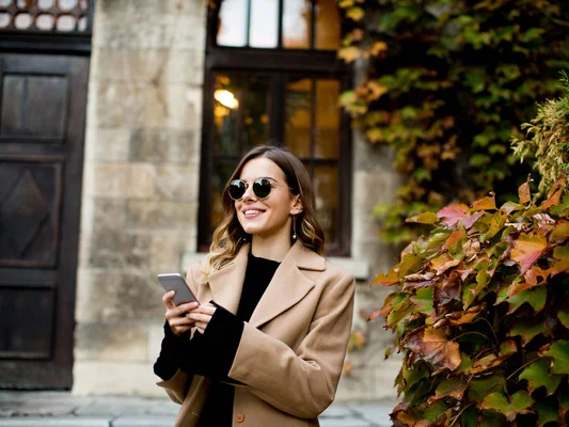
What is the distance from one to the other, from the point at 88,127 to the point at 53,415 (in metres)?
2.36

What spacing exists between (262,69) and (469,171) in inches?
81.3

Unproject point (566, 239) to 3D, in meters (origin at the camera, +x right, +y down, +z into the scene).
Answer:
(0.69, 0.06, 1.46)

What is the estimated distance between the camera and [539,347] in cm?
160

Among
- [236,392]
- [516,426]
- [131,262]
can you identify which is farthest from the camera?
[131,262]

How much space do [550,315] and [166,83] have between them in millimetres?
4267

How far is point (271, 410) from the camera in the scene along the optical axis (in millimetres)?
1972

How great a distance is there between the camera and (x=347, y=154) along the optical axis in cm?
537

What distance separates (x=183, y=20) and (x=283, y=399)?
4129 millimetres

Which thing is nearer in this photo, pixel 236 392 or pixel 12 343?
pixel 236 392

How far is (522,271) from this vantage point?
1451 mm

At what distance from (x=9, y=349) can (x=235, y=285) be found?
3.78 meters

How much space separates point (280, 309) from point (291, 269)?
0.55 ft

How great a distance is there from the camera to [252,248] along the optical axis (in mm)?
2350

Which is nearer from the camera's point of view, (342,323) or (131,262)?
(342,323)

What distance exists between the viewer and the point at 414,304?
71.9 inches

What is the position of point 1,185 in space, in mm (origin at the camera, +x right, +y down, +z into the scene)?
(-2508, -251, 5276)

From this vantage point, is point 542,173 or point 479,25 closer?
point 542,173

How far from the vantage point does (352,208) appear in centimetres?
525

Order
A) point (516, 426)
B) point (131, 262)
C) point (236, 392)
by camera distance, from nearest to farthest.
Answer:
point (516, 426) < point (236, 392) < point (131, 262)

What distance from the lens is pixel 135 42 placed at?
17.0 ft

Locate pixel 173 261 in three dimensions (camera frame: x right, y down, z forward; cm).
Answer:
(-94, 40, 505)

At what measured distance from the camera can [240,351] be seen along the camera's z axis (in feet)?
6.09
